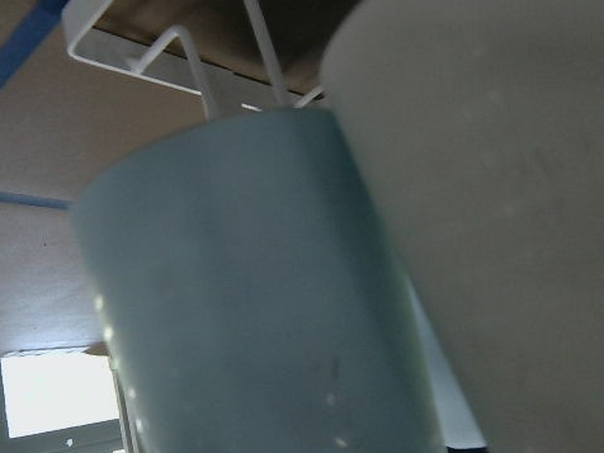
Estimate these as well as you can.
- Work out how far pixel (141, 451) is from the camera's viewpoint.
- 27.8 inches
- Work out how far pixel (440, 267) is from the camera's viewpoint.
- 3.8 inches
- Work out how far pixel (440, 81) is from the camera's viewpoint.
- 3.5 inches
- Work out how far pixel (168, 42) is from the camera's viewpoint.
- 7.8 inches
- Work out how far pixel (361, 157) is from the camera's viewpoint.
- 4.3 inches
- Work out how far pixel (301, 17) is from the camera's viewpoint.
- 8.6 inches
